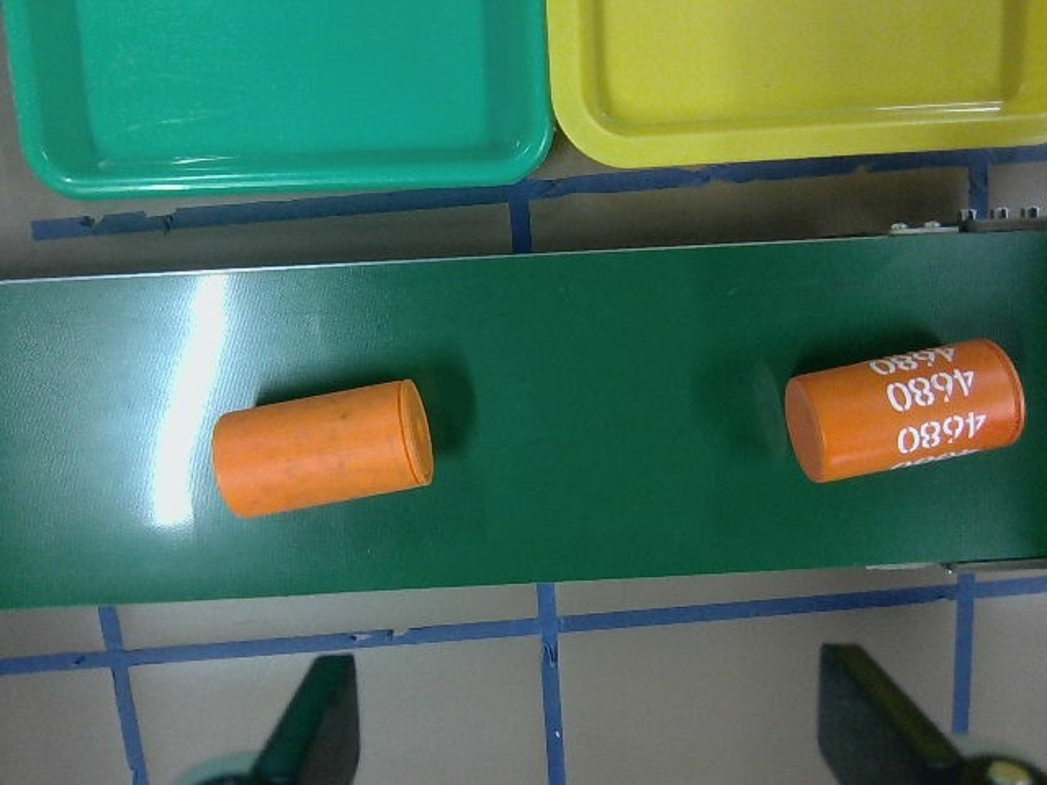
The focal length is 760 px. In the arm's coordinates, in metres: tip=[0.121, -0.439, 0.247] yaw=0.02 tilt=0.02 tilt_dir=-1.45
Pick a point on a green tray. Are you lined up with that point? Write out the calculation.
Green tray: pixel (151, 97)
Spot straight below the gripper: (554, 475)
Offset right in the picture ≈ -0.194 m
Offset up in the picture ≈ 0.183 m
Picture right, in the arm's axes = (cos(yaw), sin(yaw)) = (cos(0.02), sin(0.02)) = (1.000, 0.020)
Picture up, in the arm's axes = (-sin(yaw), cos(yaw)) = (-0.020, 1.000)
Move = offset right × picture right + offset up × picture up = -0.194 × (1.000, 0.020) + 0.183 × (-0.020, 1.000) = (-0.198, 0.179) m
New position = tip + move = (0.121, -0.439) + (-0.198, 0.179) = (-0.077, -0.260) m
Length of the move = √((-0.198)² + 0.179²) = 0.267 m
Lined up (within 0.02 m)? 0.267 ≥ 0.02, so no
